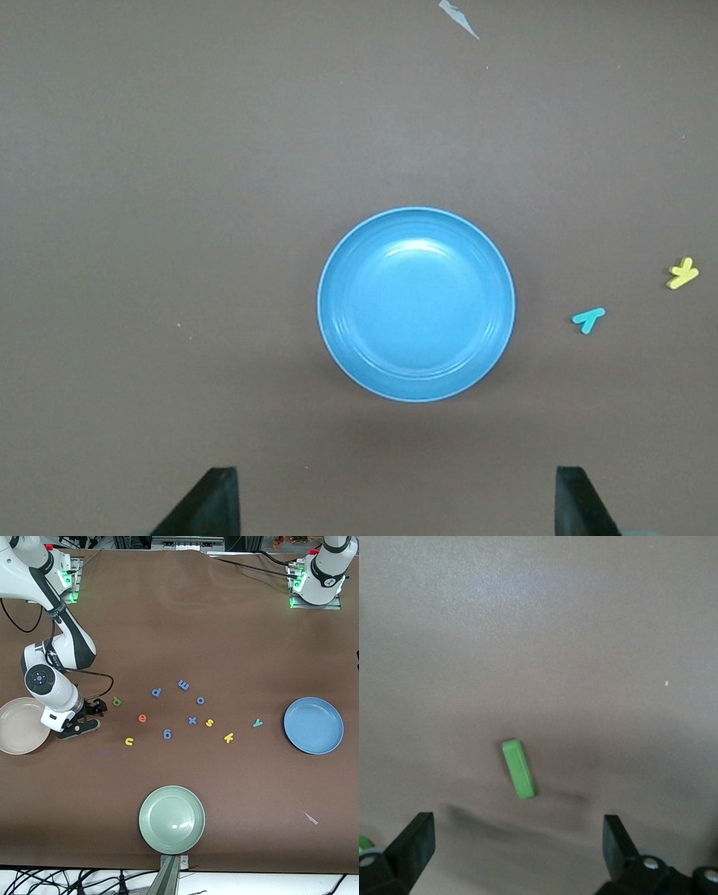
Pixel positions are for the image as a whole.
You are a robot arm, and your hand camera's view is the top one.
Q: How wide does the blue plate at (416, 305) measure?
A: 0.199 m
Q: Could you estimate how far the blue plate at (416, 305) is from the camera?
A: 0.556 m
